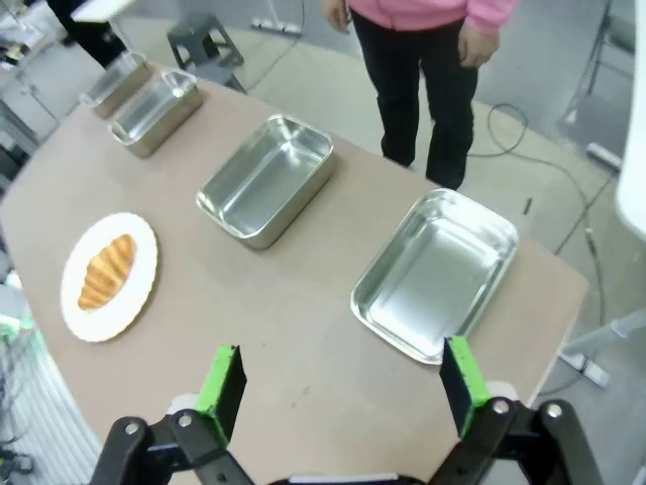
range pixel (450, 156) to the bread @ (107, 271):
110 cm
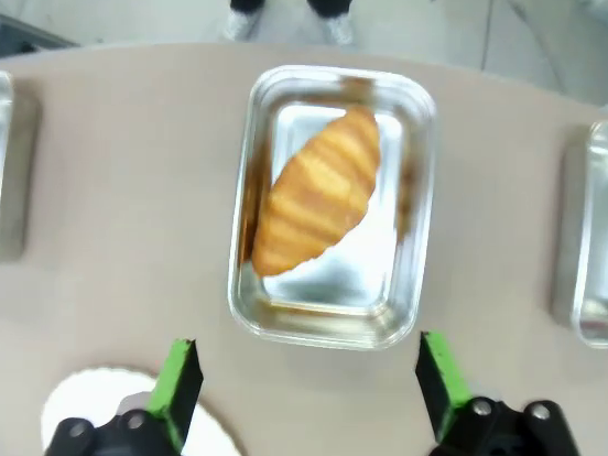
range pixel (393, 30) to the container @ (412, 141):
108 cm
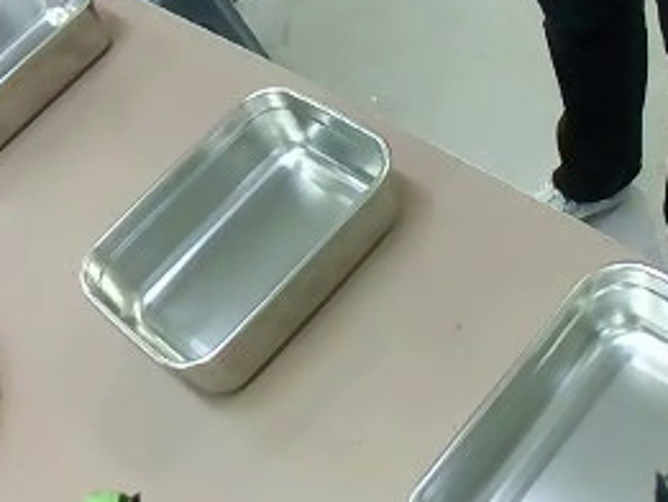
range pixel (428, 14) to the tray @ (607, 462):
172 cm
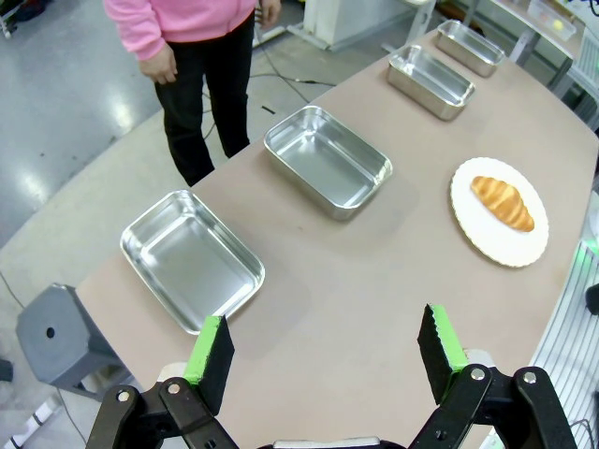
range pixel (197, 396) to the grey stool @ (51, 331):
105 cm
